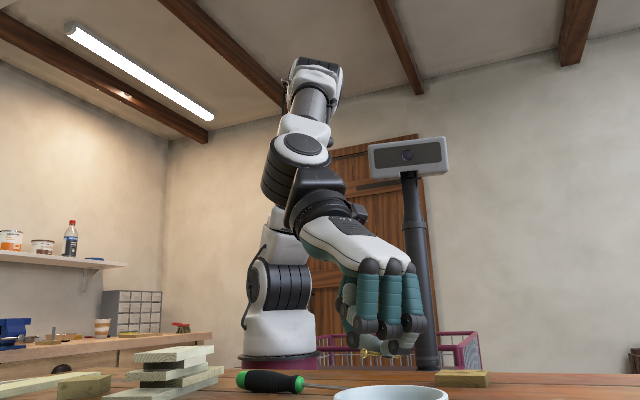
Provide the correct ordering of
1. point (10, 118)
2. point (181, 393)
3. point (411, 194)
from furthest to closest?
point (10, 118) > point (411, 194) > point (181, 393)

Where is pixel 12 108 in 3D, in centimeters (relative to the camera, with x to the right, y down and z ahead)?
(-183.6, -54.6, 254.1)

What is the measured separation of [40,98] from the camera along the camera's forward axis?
2.712 metres

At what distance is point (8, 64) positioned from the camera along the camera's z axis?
100.58 inches

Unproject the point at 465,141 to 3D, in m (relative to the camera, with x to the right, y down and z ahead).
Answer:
(0.930, -0.374, 2.720)

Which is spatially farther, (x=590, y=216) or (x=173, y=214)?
(x=173, y=214)

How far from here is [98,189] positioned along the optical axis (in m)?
3.019

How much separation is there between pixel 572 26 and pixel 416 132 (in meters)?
1.032

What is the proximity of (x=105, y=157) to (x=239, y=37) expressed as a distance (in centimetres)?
145.2

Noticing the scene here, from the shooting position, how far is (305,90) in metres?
0.644

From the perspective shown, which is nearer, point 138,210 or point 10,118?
point 10,118

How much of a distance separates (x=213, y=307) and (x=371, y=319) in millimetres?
3058

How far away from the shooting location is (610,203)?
2.330m

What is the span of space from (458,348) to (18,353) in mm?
1834

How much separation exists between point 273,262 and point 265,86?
2.044 metres

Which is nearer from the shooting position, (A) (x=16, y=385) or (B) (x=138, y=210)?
(A) (x=16, y=385)

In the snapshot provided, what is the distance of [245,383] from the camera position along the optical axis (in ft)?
1.784

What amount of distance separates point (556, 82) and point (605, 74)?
9.93 inches

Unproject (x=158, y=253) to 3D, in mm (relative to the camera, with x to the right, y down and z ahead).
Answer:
(-1315, 436, 3465)

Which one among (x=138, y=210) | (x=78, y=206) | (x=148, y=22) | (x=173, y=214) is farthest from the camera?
(x=173, y=214)

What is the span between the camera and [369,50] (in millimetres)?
2579

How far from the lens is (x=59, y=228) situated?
271.0 cm

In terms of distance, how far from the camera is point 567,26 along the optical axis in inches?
89.17
